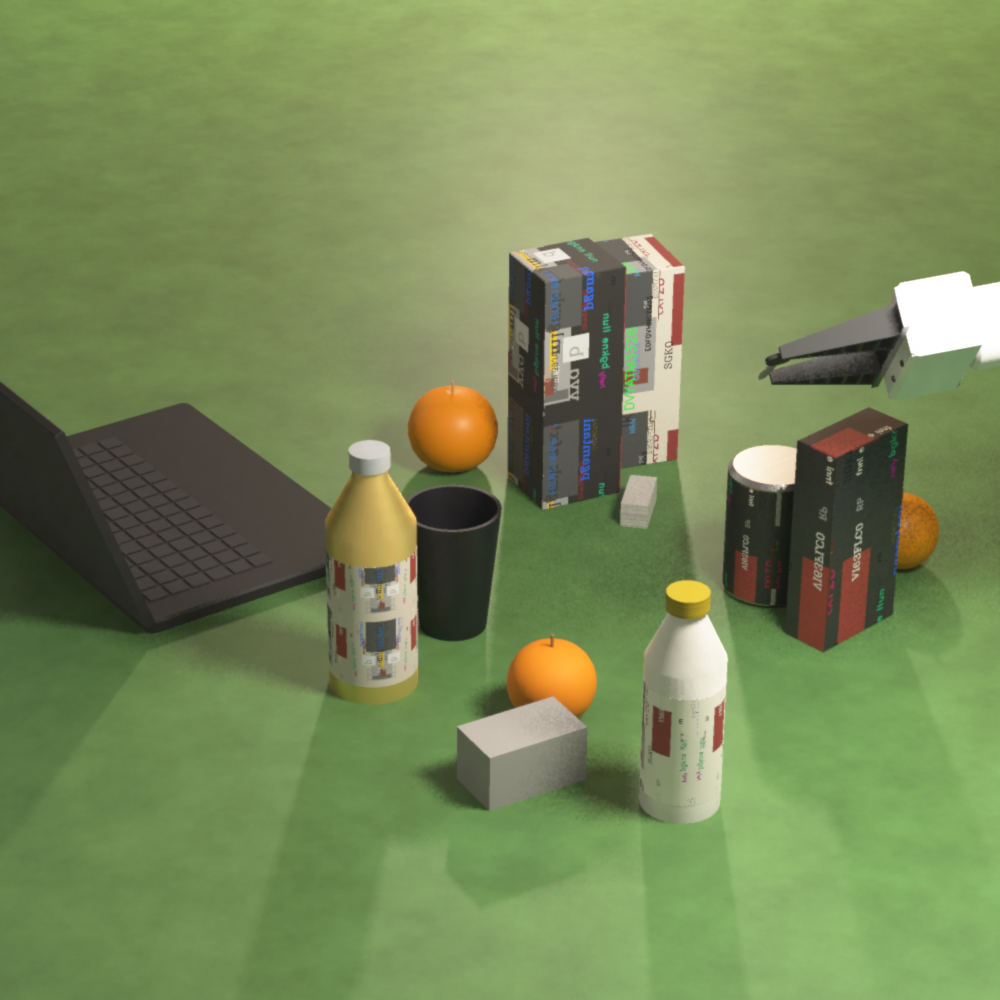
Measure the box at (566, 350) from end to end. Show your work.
Physical size: about 22.1 cm
Endpoints: (564, 504), (568, 241)
Size in pixels = sqrt((568 - 564)^2 + (504 - 241)^2) = 263 px
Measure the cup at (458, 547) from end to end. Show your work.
Physical size: about 12.0 cm
Endpoints: (452, 485), (467, 639)
Size in pixels = sqrt((467 - 452)^2 + (639 - 485)^2) = 155 px
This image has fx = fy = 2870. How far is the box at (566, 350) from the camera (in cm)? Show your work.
Depth = focal length * physical size / size in pixels = 2870 * 22.1 / 263 = 241.2 cm
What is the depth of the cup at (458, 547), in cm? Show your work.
Depth = focal length * physical size / size in pixels = 2870 * 12.0 / 155 = 222.2 cm
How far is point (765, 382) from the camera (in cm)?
261.5
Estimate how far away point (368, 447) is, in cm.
207.2
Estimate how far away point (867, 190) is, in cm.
302.0
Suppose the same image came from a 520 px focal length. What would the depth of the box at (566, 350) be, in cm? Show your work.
Depth = focal length * physical size / size in pixels = 520 * 22.1 / 263 = 43.7 cm
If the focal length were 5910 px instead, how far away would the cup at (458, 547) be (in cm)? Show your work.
Depth = focal length * physical size / size in pixels = 5910 * 12.0 / 155 = 457.5 cm
